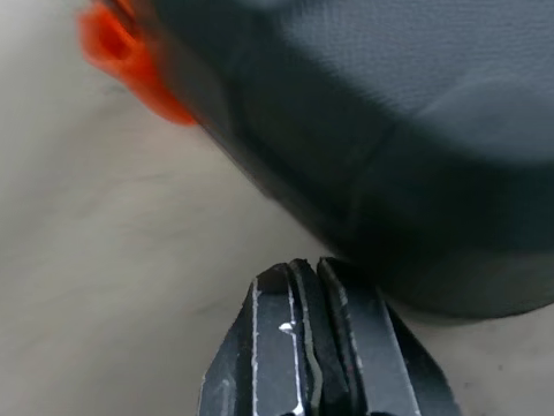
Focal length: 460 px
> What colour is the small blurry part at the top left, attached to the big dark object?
Bright orange
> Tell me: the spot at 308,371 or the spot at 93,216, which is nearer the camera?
spot at 308,371
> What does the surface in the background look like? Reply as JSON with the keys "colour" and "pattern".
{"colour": "greyish beige", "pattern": "mostly plain"}
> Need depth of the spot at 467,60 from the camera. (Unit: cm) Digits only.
6.9
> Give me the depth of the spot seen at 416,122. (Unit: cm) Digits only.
6.7
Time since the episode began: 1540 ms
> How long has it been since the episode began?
1540 ms
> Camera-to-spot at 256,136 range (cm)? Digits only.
9.0
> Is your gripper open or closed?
Closed
